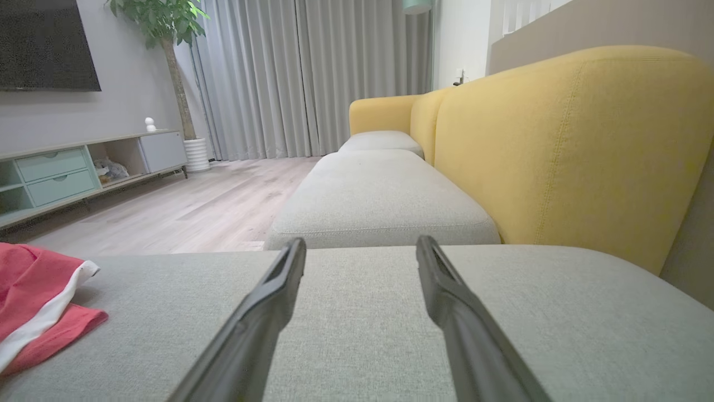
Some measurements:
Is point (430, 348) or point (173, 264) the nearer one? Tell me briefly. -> Comparing point (430, 348) and point (173, 264), the smaller distance from the camera belongs to point (430, 348).
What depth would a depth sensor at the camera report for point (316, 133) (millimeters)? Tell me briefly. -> Point (316, 133) appears at a camera distance of 3585 mm.
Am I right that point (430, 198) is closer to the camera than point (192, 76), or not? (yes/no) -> Yes
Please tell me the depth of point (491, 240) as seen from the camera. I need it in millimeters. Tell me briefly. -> The camera sees point (491, 240) at a depth of 629 mm.
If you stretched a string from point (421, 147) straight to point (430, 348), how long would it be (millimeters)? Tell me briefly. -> A straight line from point (421, 147) to point (430, 348) would be 1731 mm long.
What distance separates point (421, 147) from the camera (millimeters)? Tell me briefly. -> The distance from the camera to point (421, 147) is 1821 mm.
